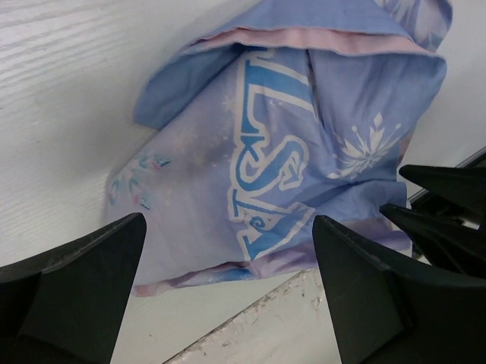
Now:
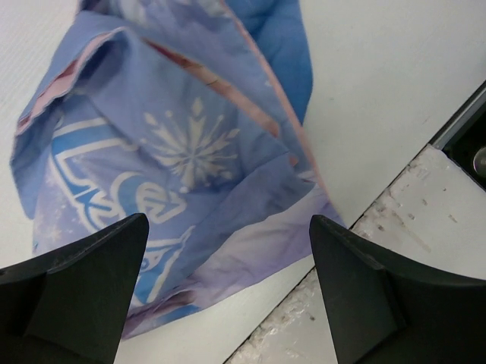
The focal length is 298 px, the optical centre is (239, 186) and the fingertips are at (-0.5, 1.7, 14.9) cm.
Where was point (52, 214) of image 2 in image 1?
[208, 139]
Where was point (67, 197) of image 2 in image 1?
[234, 131]
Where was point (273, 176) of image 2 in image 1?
[385, 194]
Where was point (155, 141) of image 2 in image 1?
[364, 135]
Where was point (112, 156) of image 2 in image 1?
[306, 120]
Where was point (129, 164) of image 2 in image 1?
[313, 134]
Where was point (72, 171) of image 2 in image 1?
[253, 108]
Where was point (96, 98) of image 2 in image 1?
[321, 62]
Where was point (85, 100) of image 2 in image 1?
[302, 53]
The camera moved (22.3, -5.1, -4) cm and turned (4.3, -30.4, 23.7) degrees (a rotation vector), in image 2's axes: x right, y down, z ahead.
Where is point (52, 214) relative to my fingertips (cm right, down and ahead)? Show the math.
Same point in image 1: (208, 139)
Lens distortion: small
With the camera's turn undone = (208, 139) rotated by (-4.3, 30.4, -23.7) degrees = (356, 142)
Disparity in x = 356 - 52 = 304 px
Pixels from centre = 356 - 239 = 117 px
Depth = (focal length * move right - pixels from centre * move ahead) / disparity = (298 * 22.3 - 117 * (-4)) / 304 = (6645.4 - (-468)) / 304 = 7113.4 / 304 = 23.4 cm
Right of the camera ~ -15.0 cm
Down from the camera ~ 2.2 cm
From the fingertips = (right, down, depth) - fingertips = (-15.0, 2.2, 23.4) - (-0.5, 1.7, 14.9) = (-14.5, 0.5, 8.5) cm
Would closing now pinch that exact spot? no
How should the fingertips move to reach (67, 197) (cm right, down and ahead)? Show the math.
Same point in image 1: (234, 131)
Lens distortion: small
With the camera's turn undone = (234, 131) rotated by (-4.3, 30.4, -23.7) degrees = (380, 120)
Disparity in x = 380 - 67 = 313 px
Pixels from centre = 380 - 239 = 141 px
Depth = (focal length * move right - pixels from centre * move ahead) / disparity = (298 * 22.3 - 141 * (-4)) / 313 = (6645.4 - (-564)) / 313 = 7209.4 / 313 = 23.0 cm
Right of the camera = (x - centre x) * depth / focal length = (67 - 239) * 23.0 / 298 = -13.3 cm
Down from the camera = (y - centre y) * depth / focal length = (197 - 186) * 23.0 / 298 = 0.8 cm
From the fingertips = (right, down, depth) - fingertips = (-13.3, 0.8, 23.0) - (-0.5, 1.7, 14.9) = (-12.8, -0.9, 8.1) cm
Would closing now pinch that exact spot? no
